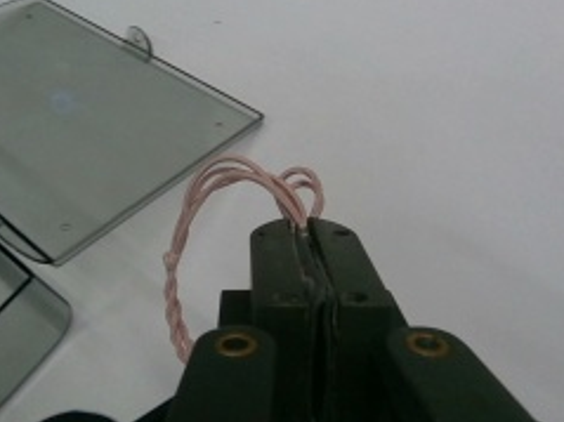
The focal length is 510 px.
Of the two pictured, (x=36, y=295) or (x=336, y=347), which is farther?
(x=36, y=295)

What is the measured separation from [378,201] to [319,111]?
0.191 ft

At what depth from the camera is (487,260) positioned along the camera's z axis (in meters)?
0.209

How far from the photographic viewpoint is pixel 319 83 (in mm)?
266

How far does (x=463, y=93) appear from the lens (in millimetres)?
255

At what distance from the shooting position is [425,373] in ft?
0.216

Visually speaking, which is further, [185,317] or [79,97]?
[79,97]

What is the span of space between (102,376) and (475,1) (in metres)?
0.265

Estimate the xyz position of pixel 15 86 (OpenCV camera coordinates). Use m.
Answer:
(-0.150, -0.070, 0.283)

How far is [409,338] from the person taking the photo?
0.074 metres

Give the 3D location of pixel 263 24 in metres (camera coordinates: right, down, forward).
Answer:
(-0.011, -0.104, 0.291)

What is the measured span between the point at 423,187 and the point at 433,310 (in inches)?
2.23

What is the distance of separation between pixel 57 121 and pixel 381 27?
17.9cm

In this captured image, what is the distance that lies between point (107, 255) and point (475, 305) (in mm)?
155

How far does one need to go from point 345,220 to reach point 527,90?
0.112 metres

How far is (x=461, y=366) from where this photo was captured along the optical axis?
6.8 cm

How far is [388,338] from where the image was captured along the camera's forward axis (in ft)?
0.242

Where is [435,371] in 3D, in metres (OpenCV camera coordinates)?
(0.020, 0.021, 0.066)

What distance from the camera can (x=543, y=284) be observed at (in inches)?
7.96

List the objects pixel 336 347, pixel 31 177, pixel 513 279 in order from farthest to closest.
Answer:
pixel 31 177
pixel 513 279
pixel 336 347

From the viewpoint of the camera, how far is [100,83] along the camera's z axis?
0.278m

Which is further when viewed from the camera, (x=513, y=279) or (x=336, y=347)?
(x=513, y=279)

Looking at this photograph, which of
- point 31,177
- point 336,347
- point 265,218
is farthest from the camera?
point 31,177
